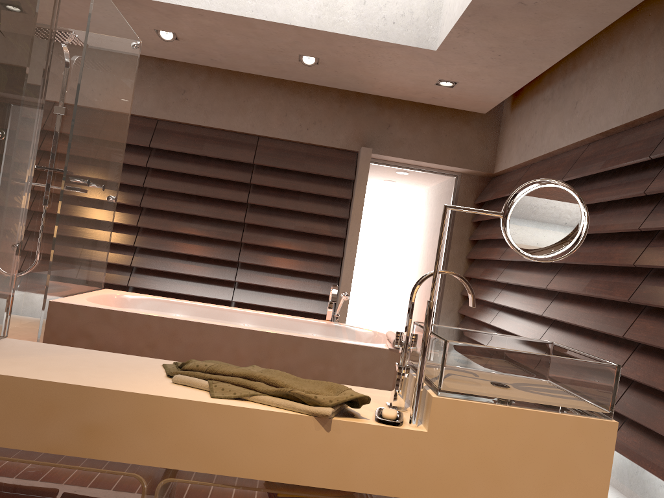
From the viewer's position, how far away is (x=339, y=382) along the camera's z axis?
10.2 ft

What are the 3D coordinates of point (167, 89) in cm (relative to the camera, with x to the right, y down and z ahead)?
(-157, -153, 549)

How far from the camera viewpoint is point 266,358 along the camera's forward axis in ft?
10.1

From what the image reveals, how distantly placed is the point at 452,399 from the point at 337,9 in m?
3.42

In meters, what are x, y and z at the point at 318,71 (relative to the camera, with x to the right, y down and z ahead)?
(-0.11, -1.52, 4.92)

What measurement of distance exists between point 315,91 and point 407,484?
480cm

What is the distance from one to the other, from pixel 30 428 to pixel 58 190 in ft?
9.94

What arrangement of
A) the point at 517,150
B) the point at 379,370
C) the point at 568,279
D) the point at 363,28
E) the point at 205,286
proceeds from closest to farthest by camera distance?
the point at 379,370 < the point at 568,279 < the point at 363,28 < the point at 517,150 < the point at 205,286

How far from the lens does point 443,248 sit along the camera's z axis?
19.5 ft

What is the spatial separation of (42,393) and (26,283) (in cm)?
302

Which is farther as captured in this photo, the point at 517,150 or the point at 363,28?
the point at 517,150

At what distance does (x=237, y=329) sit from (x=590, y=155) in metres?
2.56

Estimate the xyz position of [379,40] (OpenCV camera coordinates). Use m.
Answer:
(0.33, -1.47, 4.04)

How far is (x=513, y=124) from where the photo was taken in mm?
5355

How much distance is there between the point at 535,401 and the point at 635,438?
197cm

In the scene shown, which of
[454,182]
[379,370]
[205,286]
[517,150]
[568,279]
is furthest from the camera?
[454,182]

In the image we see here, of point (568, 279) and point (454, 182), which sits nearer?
point (568, 279)

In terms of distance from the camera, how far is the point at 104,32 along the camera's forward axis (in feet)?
10.6

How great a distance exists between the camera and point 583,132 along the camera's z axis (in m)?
3.95

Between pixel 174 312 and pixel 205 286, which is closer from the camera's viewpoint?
pixel 174 312

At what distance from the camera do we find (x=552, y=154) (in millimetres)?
4515

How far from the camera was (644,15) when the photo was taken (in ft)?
11.2

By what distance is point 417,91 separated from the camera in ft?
16.7
